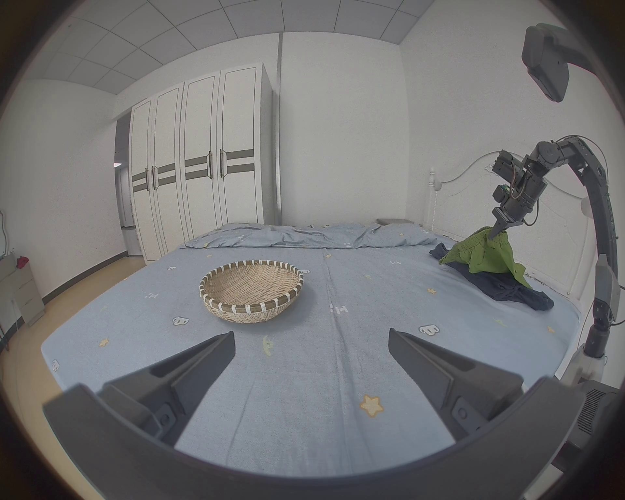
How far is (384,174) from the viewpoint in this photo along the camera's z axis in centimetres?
179.4

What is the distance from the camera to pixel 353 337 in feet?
1.07

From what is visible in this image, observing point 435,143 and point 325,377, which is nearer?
point 325,377

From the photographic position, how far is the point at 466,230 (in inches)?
37.83

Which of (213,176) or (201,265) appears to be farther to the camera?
(213,176)

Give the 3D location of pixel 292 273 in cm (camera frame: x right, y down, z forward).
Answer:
(-6.0, 6.7, 50.0)

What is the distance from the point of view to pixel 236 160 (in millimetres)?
1226

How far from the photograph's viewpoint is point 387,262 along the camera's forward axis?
27.82 inches

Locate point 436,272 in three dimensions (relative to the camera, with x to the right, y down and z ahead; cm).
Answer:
(50.6, 9.1, 59.2)

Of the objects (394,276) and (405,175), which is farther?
(405,175)

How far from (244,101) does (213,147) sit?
463mm

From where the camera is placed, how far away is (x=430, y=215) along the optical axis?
4.485 feet

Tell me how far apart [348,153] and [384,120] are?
2.030ft

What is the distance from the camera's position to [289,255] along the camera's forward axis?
796mm

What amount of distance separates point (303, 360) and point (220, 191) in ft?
4.79

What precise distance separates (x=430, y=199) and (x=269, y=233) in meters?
1.46

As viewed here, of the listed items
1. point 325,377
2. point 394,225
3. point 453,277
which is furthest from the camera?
point 394,225

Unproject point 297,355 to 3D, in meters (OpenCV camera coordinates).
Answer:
(-0.028, 0.198, 0.287)

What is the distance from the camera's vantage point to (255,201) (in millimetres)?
1349

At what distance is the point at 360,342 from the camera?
0.32m

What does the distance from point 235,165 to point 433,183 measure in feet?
5.72

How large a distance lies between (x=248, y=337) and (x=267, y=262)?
26.9 centimetres

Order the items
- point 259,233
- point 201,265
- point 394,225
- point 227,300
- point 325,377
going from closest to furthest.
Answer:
point 325,377 → point 227,300 → point 201,265 → point 259,233 → point 394,225
